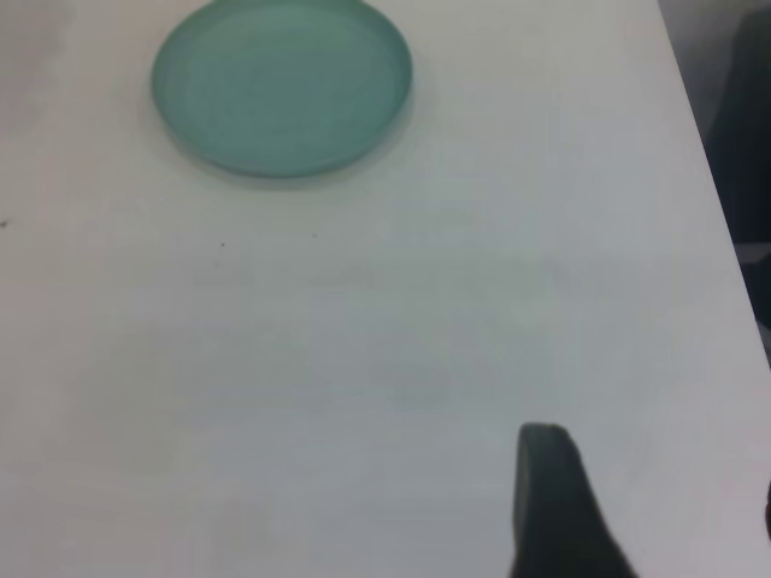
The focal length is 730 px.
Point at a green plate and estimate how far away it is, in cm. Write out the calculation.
Location: (271, 87)
Opposite edges: (153, 88), (408, 88)
Size in the image = 408 − 153 = 255 px
Real size ≈ 20.5 cm
Depth = focal length × real size / size in the image = 730 × 20.5 / 255 = 58.7 cm
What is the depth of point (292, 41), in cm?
62.9
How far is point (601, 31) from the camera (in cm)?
64.9
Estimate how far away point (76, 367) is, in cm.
48.2
